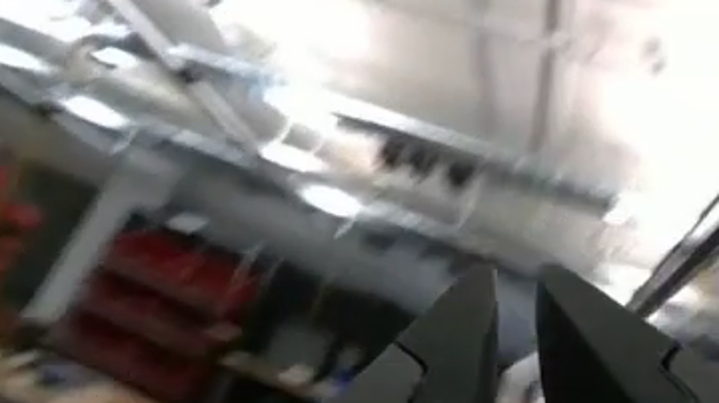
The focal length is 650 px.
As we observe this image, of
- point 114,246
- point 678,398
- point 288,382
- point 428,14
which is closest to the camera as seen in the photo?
point 678,398

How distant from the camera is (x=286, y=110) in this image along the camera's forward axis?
4.97m

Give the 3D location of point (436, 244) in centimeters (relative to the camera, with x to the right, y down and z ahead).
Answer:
(65.6, 35.7, 538.6)

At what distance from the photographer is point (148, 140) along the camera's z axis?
227.45 inches

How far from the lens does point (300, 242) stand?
18.024 ft

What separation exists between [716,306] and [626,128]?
1.55 metres

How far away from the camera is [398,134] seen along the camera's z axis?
15.034 feet

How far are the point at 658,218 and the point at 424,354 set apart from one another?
422.9 centimetres

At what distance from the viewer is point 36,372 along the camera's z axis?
3.07 meters

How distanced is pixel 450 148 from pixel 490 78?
0.96m

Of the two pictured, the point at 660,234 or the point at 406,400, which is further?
the point at 660,234

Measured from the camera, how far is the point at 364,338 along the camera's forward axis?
5.19 m

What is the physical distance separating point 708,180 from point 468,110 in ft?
4.82

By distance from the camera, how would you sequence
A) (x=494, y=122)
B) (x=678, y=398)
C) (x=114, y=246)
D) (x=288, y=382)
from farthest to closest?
(x=114, y=246) > (x=288, y=382) > (x=494, y=122) > (x=678, y=398)

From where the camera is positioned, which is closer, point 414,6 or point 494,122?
point 414,6

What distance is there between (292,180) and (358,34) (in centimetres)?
200.1

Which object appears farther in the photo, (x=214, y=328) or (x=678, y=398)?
(x=214, y=328)

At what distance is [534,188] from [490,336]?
4.44 meters

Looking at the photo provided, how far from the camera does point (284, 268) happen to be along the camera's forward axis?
5422 mm

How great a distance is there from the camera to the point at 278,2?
3879 mm

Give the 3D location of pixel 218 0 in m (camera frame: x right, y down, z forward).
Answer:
(-0.844, -1.239, 4.153)

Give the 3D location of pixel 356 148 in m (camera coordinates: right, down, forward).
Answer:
(-0.002, -0.407, 5.037)

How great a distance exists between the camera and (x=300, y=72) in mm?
4533
